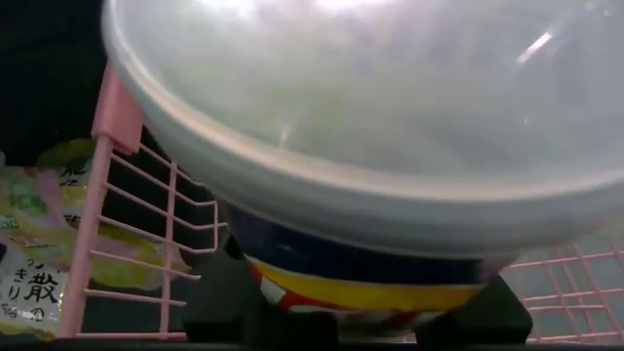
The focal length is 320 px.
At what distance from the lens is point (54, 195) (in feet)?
0.754

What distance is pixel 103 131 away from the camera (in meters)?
0.196

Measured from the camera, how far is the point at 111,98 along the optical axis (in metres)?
0.208

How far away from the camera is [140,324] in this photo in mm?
372

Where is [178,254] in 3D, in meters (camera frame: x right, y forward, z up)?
(-0.101, 0.248, -0.060)

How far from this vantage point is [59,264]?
335 mm

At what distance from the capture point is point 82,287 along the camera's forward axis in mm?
163

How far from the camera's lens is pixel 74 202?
236 mm

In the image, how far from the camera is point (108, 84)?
211 millimetres

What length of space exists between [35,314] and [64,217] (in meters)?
0.261

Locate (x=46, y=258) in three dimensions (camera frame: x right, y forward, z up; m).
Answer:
(-0.271, 0.329, -0.084)

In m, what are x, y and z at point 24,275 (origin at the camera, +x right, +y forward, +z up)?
(-0.361, 0.408, -0.125)

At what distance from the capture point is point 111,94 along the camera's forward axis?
0.210m
